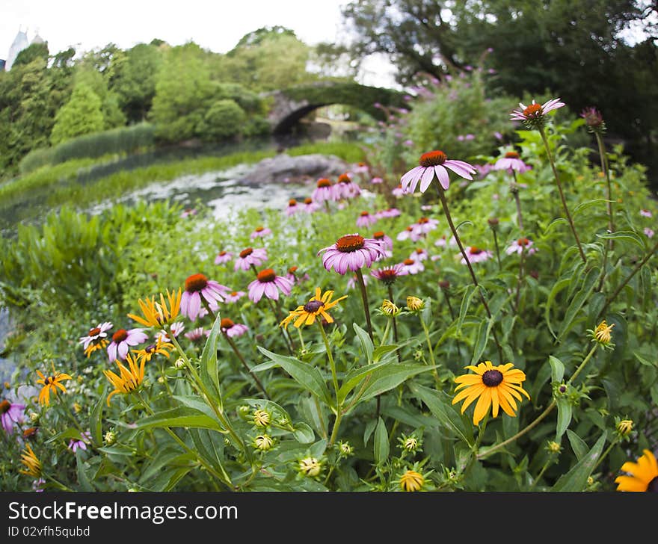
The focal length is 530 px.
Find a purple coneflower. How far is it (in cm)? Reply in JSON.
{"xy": [433, 169], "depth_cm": 61.4}
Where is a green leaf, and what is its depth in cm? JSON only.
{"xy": [211, 362], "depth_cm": 58.1}
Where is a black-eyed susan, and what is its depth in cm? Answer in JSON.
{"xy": [490, 389], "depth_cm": 53.9}
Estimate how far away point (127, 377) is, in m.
0.580
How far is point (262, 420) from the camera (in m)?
0.544
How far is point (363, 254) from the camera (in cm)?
59.5
